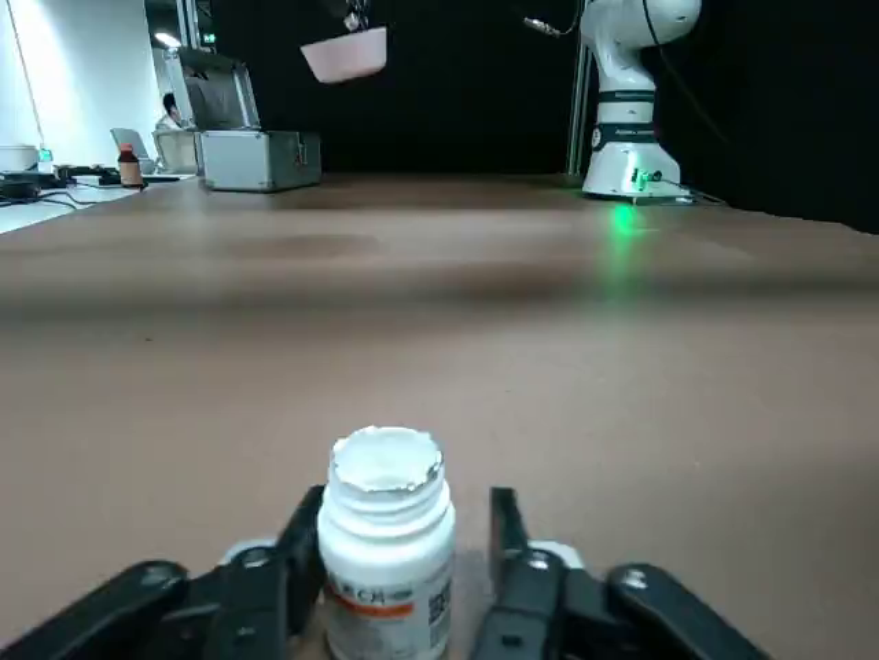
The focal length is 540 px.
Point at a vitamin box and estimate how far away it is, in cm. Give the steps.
Pixel: (385, 543)
Opposite edges: (319, 543), (453, 543)
Size in the image = 453 - 319 = 134 px
Physical size ≈ 3.0 cm
Distance = focal length × physical size / size in the image = 540 × 3.0 / 134 = 12.1 cm
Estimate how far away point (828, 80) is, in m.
0.80
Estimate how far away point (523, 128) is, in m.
1.72
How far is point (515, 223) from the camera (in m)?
0.78
